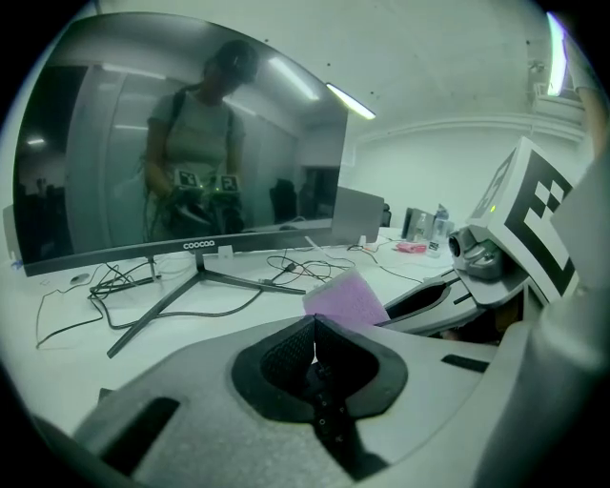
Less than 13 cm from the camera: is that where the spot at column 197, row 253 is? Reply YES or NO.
NO
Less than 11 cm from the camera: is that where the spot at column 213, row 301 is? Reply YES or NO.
NO
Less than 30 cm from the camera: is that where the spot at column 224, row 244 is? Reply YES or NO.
YES
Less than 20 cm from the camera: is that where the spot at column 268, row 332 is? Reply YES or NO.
YES
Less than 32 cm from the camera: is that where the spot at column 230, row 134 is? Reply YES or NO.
YES
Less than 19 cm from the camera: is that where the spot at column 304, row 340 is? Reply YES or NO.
YES
